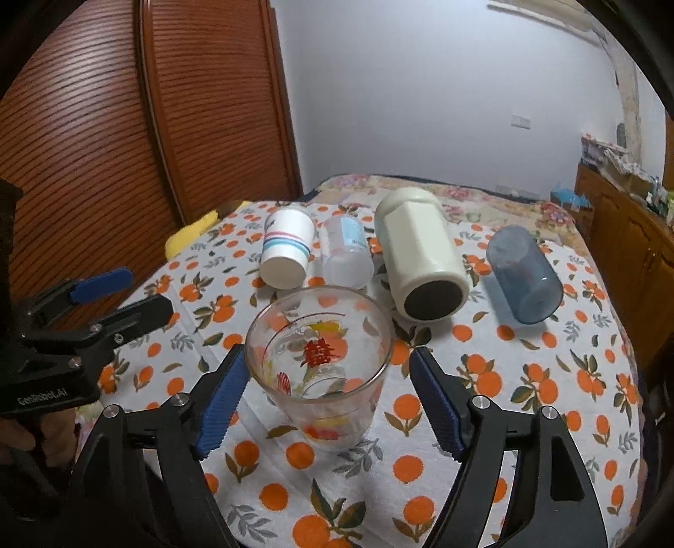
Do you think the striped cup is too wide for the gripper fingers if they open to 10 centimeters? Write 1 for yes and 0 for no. 0
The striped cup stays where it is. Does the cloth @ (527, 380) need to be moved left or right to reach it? left
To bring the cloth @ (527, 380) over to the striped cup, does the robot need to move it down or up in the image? up
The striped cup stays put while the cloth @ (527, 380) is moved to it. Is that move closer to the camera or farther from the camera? farther
